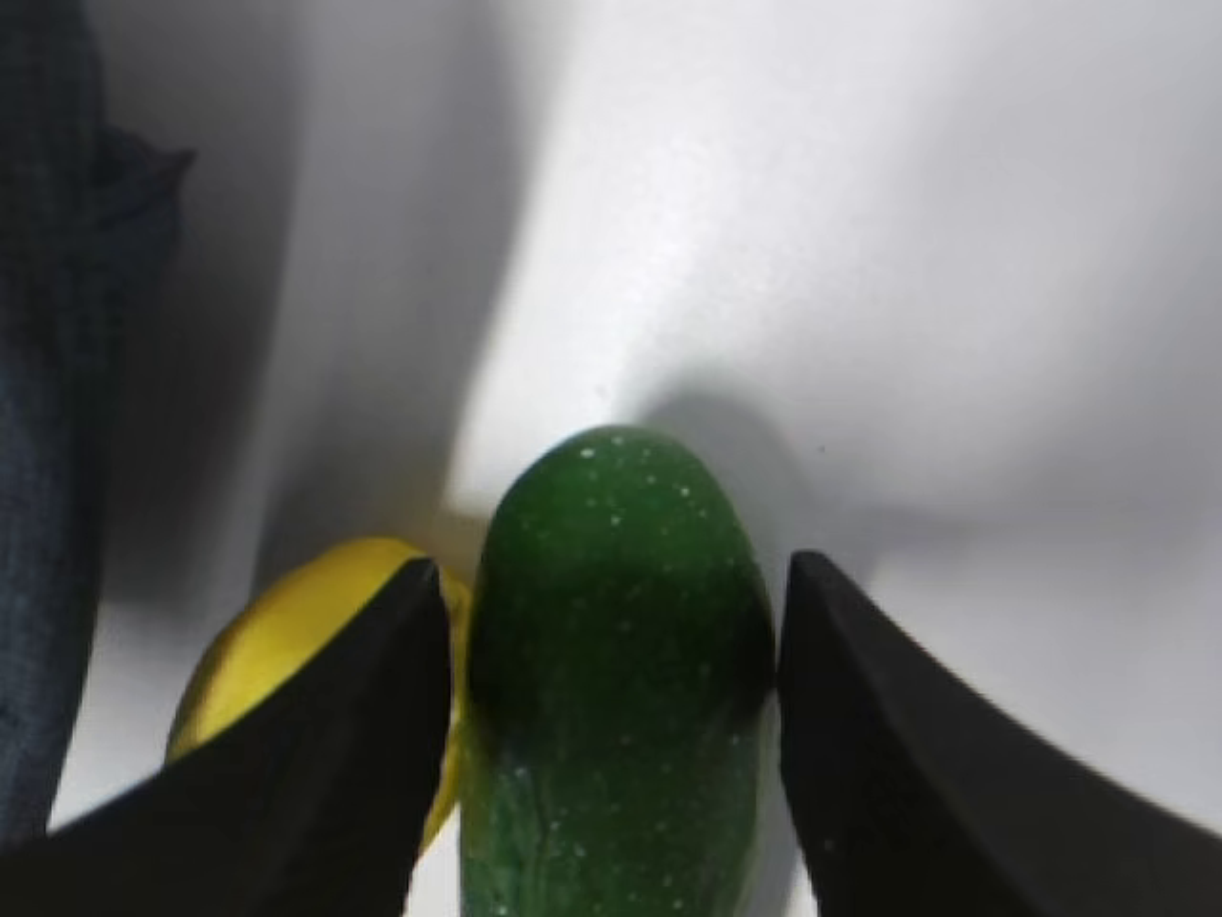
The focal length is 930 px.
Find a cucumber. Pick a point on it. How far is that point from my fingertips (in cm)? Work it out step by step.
Where the fingertips would meet: pixel (605, 620), depth ≈ 12.1 cm
Cucumber: pixel (621, 650), depth ≈ 11.1 cm
Forward = object depth − fingertip depth = 11.1 − 12.1 = -1.0 cm
Right of the fingertips ≈ 0.2 cm
Down from the fingertips ≈ 0.1 cm
Straight-line distance = √(forward² + right² + down²) = √((-1.0)² + 0.2² + 0.1²) = 1.0 cm
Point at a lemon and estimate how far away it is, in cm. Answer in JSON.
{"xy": [291, 621], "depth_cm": 13.9}
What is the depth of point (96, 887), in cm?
5.8
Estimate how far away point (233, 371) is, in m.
0.174
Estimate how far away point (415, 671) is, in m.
0.103
